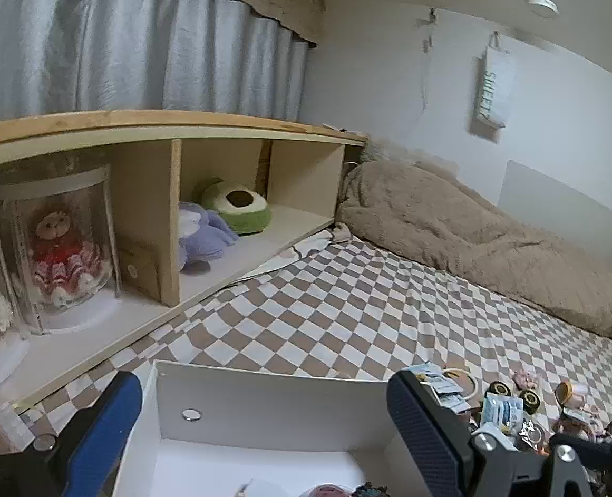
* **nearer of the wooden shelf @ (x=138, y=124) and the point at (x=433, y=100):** The wooden shelf @ (x=138, y=124).
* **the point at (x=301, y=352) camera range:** 47.3cm.
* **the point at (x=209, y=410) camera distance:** 25.9cm.
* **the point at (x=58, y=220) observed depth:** 36.5cm.
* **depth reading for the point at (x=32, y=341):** 30.3cm.
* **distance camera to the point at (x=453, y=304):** 75.1cm.
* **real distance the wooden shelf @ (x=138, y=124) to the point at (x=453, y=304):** 76.1cm.
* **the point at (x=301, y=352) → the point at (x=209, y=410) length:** 22.9cm.
